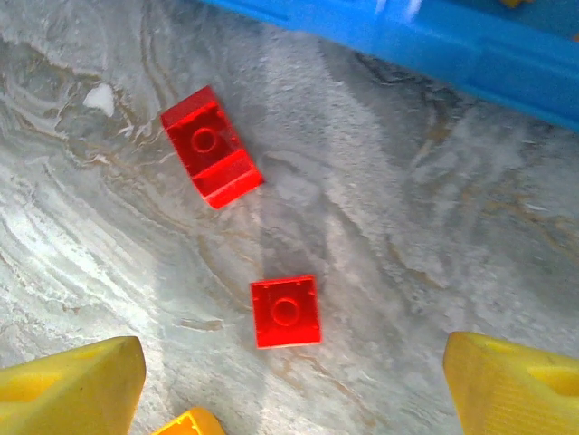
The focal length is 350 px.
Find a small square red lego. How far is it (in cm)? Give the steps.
Position in the image: (286, 314)
Edges: (282, 279), (289, 346)
Apparent span = √((289 - 282)² + (346 - 279)²) = 67 px
Physical span ≈ 3.2 cm
Distance from the camera = focal length × physical span / apparent span = 350 × 3.2 / 67 = 16.7 cm
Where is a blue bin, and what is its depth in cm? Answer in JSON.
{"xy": [513, 58], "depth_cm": 13.7}
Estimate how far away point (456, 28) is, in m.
0.138
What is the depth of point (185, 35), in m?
0.211
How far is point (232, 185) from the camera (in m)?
0.185
